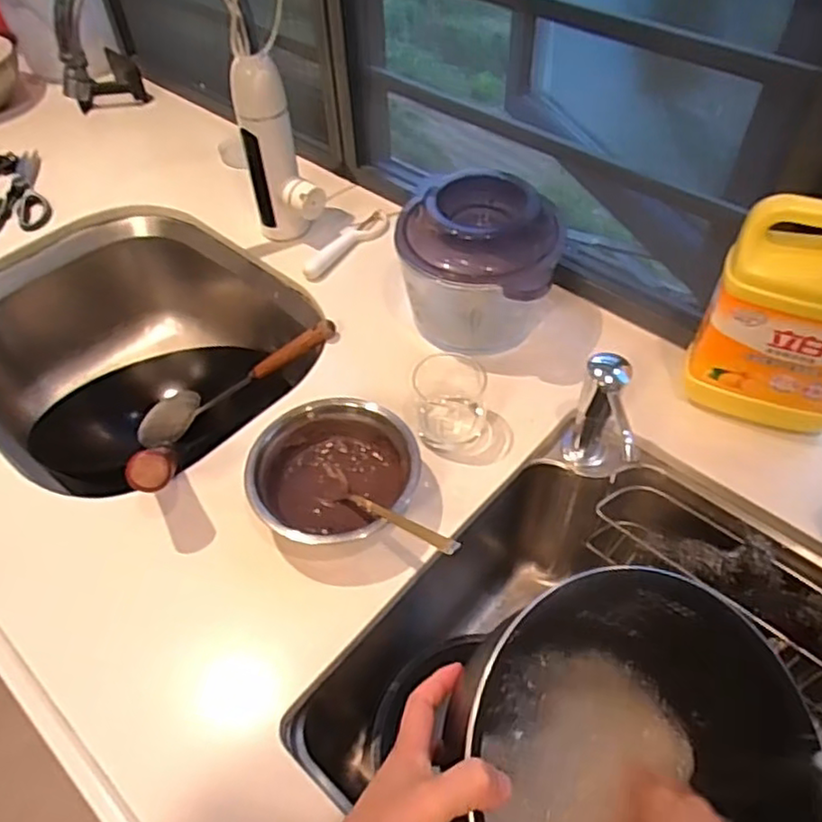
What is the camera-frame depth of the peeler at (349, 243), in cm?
86.0
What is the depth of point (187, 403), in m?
0.84
